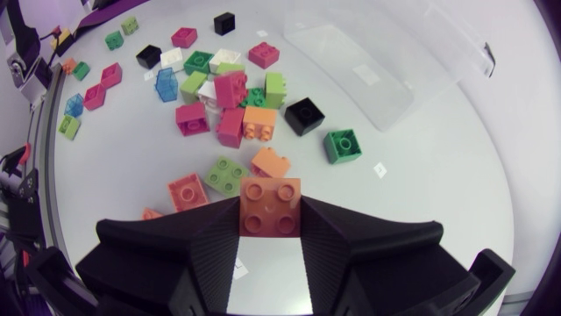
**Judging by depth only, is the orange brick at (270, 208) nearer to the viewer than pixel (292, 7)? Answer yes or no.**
Yes.

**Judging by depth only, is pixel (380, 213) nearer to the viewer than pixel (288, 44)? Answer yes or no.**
Yes.

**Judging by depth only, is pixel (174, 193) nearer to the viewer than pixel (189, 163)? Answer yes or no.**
Yes.

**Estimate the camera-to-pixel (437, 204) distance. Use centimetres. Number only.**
20.5

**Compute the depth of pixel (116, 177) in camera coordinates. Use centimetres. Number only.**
18.0

